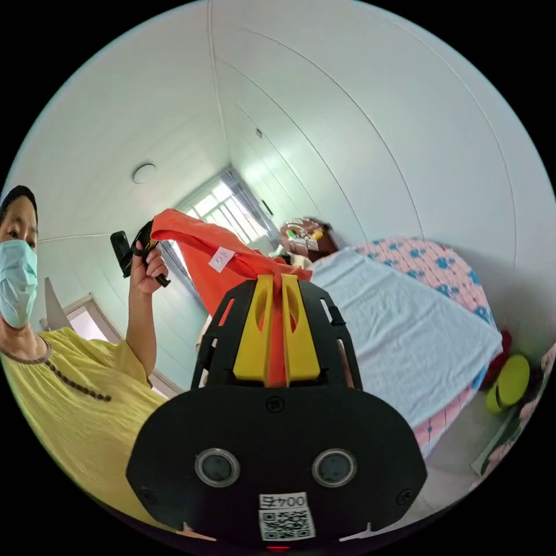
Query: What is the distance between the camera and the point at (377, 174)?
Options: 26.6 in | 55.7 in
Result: 26.6 in
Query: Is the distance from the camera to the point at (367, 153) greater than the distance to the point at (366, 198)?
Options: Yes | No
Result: No
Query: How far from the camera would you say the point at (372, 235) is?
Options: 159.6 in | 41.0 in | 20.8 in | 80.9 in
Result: 41.0 in
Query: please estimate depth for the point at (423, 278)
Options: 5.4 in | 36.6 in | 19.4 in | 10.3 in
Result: 19.4 in
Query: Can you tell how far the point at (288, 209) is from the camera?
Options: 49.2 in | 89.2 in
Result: 89.2 in
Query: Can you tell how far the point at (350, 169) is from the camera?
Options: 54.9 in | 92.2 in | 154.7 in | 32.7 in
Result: 32.7 in
